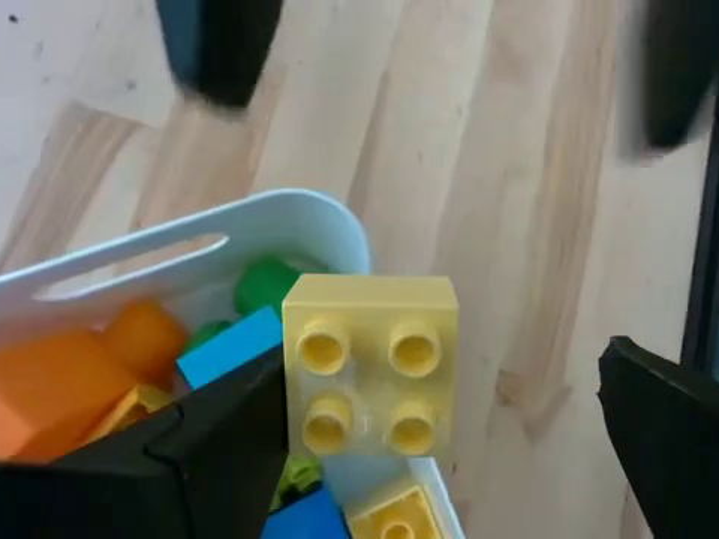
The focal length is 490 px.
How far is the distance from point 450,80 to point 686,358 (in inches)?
7.48

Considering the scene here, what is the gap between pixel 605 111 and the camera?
25.2 centimetres

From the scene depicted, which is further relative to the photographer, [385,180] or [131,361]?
[385,180]

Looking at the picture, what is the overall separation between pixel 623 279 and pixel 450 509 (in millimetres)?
153

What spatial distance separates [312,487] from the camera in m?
0.180

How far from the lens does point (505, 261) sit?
234 mm

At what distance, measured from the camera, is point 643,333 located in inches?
9.31

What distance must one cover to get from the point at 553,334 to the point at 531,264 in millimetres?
37

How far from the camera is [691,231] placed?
0.812 ft

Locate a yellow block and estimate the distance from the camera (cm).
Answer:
(369, 367), 8.9 cm

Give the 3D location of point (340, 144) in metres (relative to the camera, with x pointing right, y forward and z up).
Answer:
(-0.008, 0.233, 0.059)

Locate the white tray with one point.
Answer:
(146, 262)

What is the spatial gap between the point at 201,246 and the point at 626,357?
180mm

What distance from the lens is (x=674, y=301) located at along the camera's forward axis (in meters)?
0.241

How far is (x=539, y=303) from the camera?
0.233m

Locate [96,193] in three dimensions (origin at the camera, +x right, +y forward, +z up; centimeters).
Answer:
(-11.2, 21.9, 3.2)

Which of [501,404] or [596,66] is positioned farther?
[596,66]

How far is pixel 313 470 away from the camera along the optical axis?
0.592 ft

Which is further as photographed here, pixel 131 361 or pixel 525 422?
pixel 525 422
